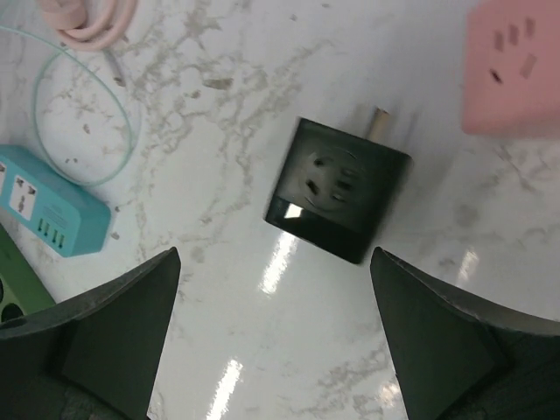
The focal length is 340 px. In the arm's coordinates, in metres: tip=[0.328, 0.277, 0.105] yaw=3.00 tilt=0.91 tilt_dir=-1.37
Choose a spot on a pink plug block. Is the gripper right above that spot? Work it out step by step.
Pink plug block: pixel (512, 66)
Spot straight below the gripper: (327, 238)
Offset right in the picture ≈ 0.093 m
Offset up in the picture ≈ 0.079 m
Picture right, in the arm's axes = (cos(yaw), sin(yaw)) = (cos(3.00), sin(3.00)) = (-0.990, 0.141)
Picture up, in the arm's axes = (-sin(yaw), cos(yaw)) = (-0.141, -0.990)
Move = offset right × picture right + offset up × picture up = 0.093 × (-0.990, 0.141) + 0.079 × (-0.141, -0.990) = (-0.103, -0.065) m
Goal = tip + move = (0.328, 0.277) + (-0.103, -0.065) = (0.225, 0.212) m
Distance to move = √((-0.103)² + (-0.065)²) = 0.122 m
Lined up (within 0.02 m)? 0.122 ≥ 0.02, so no
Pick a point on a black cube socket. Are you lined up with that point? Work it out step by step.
Black cube socket: pixel (339, 181)
Spot straight below the gripper: (327, 238)
Offset right in the picture ≈ 0.021 m
Offset up in the picture ≈ 0.034 m
Picture right, in the arm's axes = (cos(yaw), sin(yaw)) = (cos(3.00), sin(3.00)) = (-0.990, 0.141)
Picture up, in the arm's axes = (-sin(yaw), cos(yaw)) = (-0.141, -0.990)
Move = offset right × picture right + offset up × picture up = 0.021 × (-0.990, 0.141) + 0.034 × (-0.141, -0.990) = (-0.026, -0.031) m
Goal = tip + move = (0.328, 0.277) + (-0.026, -0.031) = (0.302, 0.246) m
Distance to move = √((-0.026)² + (-0.031)²) = 0.040 m
Lined up (within 0.02 m)? 0.040 ≥ 0.02, so no
